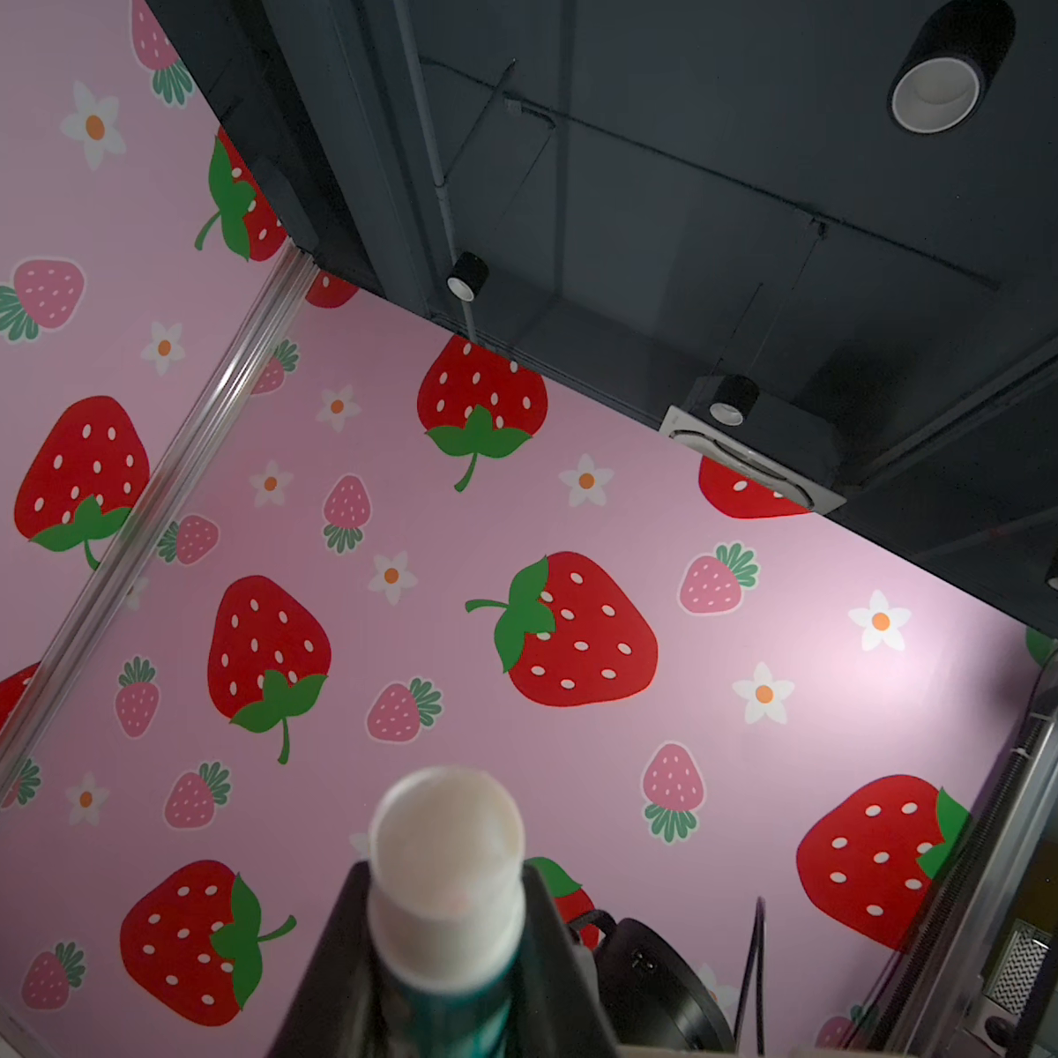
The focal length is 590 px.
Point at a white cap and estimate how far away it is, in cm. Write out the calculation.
Location: (443, 824)
Opposite edges: (372, 880), (520, 880)
Span in the image = 520 - 372 = 148 px
Real span ≈ 1.7 cm
Depth = focal length * real span / span in the image = 590 * 1.7 / 148 = 6.8 cm
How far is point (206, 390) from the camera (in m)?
0.799
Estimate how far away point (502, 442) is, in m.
0.730
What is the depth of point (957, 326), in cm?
235.9
